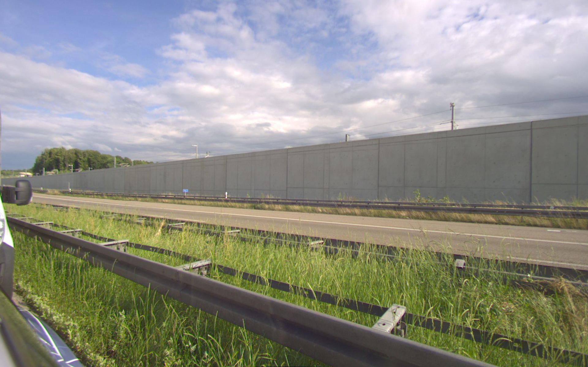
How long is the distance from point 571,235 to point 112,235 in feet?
47.7

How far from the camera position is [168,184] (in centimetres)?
4703

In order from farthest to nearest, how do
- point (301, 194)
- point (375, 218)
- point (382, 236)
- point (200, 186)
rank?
point (200, 186) > point (301, 194) > point (375, 218) > point (382, 236)

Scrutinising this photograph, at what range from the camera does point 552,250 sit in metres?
7.73

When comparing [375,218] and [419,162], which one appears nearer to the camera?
[375,218]

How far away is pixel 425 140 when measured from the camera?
75.7 feet

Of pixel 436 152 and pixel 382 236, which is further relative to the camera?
pixel 436 152

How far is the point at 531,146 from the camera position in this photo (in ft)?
62.4

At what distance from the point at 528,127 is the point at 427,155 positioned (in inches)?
242

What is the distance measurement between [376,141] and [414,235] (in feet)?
53.8

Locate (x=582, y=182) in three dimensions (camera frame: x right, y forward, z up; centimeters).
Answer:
(1681, 1754, -1)

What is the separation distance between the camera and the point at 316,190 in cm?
2937

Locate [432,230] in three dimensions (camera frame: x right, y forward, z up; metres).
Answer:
(5.65, 12.09, -1.84)

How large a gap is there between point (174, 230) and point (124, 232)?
4.06ft

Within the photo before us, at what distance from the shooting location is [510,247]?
332 inches

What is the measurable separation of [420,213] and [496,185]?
6.92 m

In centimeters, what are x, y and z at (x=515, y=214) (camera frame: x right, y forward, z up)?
(1081, 1462, -151)

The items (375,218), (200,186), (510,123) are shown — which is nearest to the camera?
(375,218)

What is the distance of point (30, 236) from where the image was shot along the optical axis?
6295 millimetres

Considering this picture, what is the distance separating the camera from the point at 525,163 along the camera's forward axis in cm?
1916

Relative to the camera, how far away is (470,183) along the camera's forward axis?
21136 mm

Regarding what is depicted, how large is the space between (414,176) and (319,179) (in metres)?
8.73

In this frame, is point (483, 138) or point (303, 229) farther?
point (483, 138)
